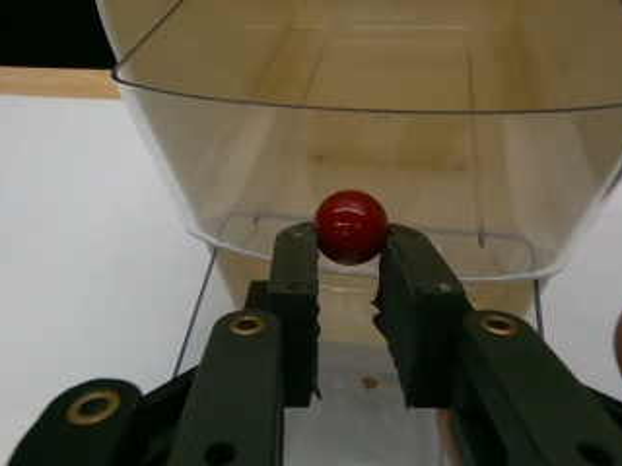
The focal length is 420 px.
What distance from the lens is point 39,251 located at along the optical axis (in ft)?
0.978

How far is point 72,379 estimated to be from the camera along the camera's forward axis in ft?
0.760

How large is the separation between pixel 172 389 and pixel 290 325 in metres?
0.022

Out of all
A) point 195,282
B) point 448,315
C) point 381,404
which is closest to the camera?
point 448,315

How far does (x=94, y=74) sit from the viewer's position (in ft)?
1.633

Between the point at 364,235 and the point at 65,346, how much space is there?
0.732ft

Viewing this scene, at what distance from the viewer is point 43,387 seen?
23.0 cm

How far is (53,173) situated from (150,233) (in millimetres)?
130

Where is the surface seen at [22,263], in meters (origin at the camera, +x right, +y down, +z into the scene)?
(-0.201, 0.021, 0.292)

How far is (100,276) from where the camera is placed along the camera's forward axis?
0.277 m

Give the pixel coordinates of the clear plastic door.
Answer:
[389,166]

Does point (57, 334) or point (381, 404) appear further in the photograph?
point (57, 334)

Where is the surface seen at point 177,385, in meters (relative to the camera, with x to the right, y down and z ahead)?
(-0.022, 0.025, 0.069)

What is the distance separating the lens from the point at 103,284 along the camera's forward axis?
27.2cm

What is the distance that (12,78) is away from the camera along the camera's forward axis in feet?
1.701

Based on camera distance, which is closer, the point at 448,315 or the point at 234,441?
the point at 234,441

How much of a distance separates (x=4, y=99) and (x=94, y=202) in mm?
233

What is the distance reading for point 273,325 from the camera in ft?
0.235
